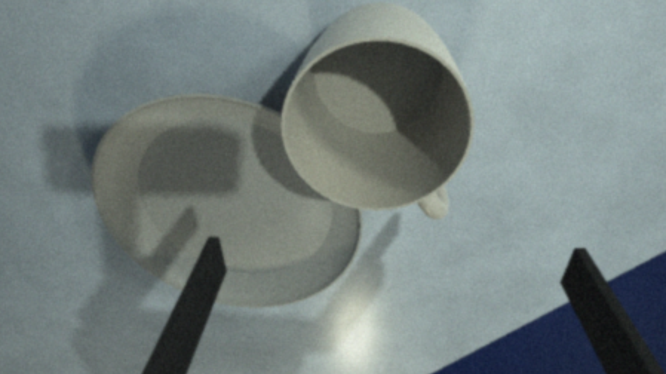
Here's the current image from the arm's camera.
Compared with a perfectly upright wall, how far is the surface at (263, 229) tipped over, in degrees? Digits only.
90
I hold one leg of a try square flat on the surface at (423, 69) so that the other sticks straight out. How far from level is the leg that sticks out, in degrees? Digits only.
90
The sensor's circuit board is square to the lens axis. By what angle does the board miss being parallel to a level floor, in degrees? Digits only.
36
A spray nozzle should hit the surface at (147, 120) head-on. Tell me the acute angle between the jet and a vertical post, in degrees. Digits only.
32
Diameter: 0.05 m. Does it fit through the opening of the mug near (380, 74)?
Yep.
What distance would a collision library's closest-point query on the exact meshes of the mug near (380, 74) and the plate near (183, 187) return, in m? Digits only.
0.01
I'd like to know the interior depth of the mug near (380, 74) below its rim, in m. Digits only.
0.06
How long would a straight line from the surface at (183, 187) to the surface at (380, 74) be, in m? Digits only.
0.15
